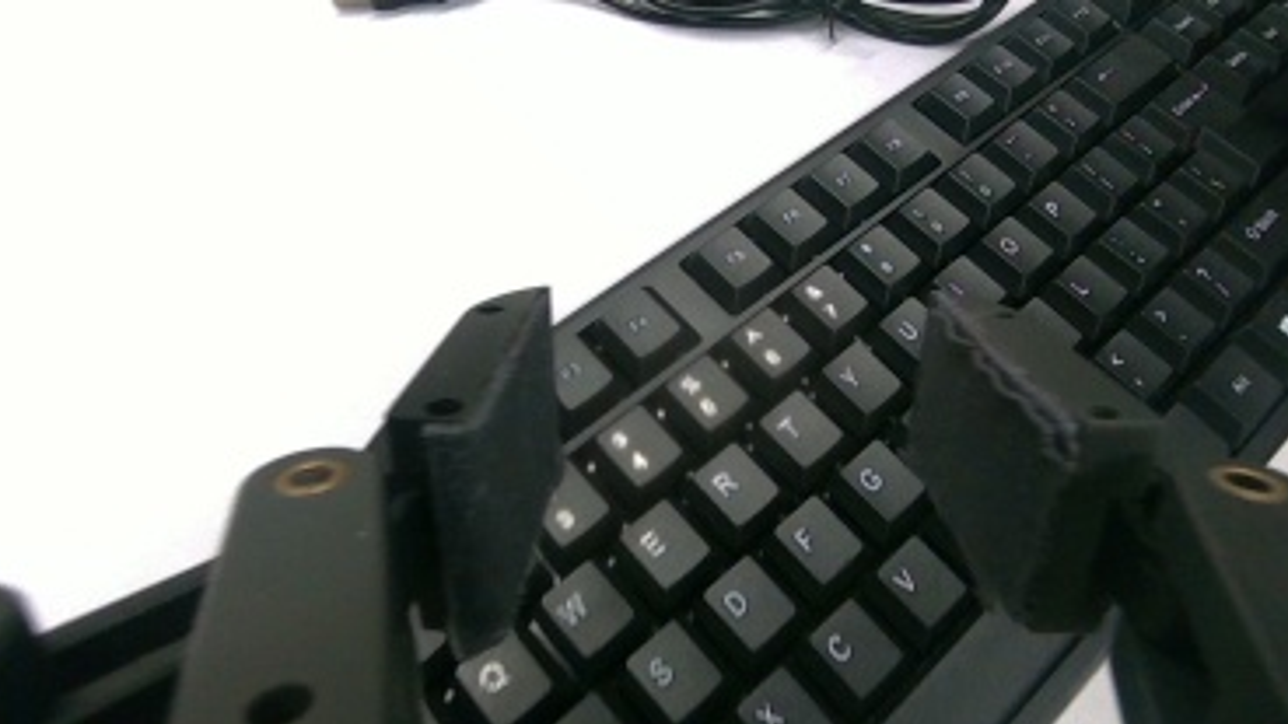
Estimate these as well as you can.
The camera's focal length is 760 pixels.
In this image, would the ctrl key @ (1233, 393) be right or left of the black keyboard @ (754, 680)?
a) left
b) right
Answer:
b
Does the ctrl key have a width larger than 30 mm?
a) Yes
b) No
Answer:
b
Which direction in the image, down or up, should the black keyboard @ (754, 680) be moved toward the ctrl key?
a) down
b) up
Answer:
b
